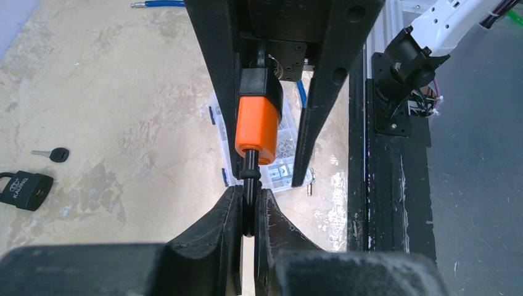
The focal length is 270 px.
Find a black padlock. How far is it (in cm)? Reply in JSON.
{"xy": [24, 193], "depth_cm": 40.4}
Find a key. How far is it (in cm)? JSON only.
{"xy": [58, 155], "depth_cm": 45.5}
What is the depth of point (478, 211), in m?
0.469
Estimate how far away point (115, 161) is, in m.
0.463
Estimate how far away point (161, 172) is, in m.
0.462
